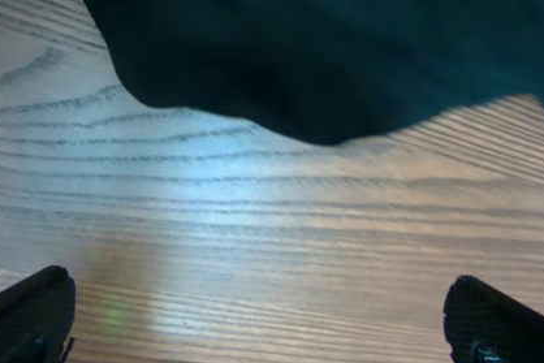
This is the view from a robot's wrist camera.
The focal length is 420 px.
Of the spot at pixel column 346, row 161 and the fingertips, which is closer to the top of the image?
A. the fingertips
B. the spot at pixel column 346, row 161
B
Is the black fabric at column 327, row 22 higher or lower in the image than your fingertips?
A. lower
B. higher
B
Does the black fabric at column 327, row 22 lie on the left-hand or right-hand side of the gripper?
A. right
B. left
A
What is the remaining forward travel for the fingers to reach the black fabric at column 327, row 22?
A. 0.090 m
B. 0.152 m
A
